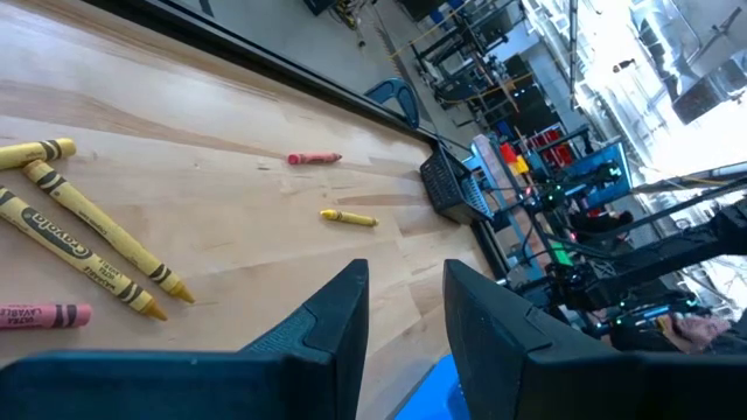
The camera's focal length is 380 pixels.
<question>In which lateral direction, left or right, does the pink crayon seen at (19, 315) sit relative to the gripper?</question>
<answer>Left.</answer>
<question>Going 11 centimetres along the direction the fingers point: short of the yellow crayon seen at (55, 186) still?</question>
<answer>no</answer>
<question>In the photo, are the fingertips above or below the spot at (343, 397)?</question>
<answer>In the photo, the fingertips are above the spot at (343, 397).</answer>
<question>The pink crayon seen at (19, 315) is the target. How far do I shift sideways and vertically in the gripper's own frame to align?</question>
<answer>Move the gripper 14.0 centimetres left and 2.6 centimetres down.</answer>
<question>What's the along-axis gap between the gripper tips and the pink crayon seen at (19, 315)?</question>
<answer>I'd say 1.8 centimetres.</answer>
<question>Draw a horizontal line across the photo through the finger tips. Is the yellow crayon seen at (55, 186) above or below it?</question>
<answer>The yellow crayon seen at (55, 186) appears above the finger tips in the photo.</answer>
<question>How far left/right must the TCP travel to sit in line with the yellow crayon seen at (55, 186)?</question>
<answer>From here, 15.3 centimetres left.</answer>
